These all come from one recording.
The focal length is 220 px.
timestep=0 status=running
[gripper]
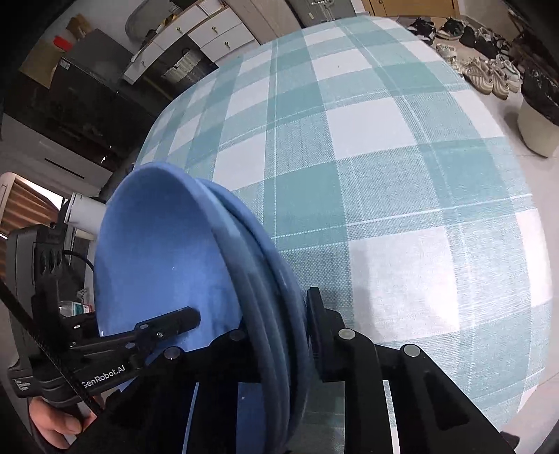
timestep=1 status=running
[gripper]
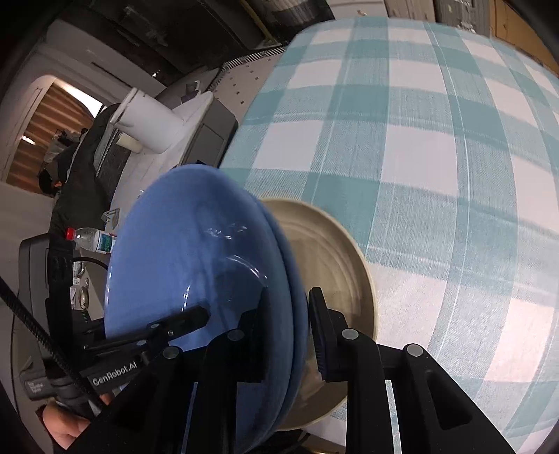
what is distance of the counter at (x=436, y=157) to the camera 153 millimeters
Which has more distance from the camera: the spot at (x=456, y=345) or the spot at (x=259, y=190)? the spot at (x=259, y=190)
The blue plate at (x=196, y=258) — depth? 150 millimeters
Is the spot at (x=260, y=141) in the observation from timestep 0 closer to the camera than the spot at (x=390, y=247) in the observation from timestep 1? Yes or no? no
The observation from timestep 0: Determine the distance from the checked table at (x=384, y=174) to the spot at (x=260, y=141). 144 millimeters
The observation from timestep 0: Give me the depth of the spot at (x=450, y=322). 105 millimeters
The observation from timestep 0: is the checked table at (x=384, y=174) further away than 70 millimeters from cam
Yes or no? yes
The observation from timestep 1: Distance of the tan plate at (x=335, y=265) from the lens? 158 millimeters
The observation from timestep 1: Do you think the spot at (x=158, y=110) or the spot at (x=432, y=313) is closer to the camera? the spot at (x=432, y=313)
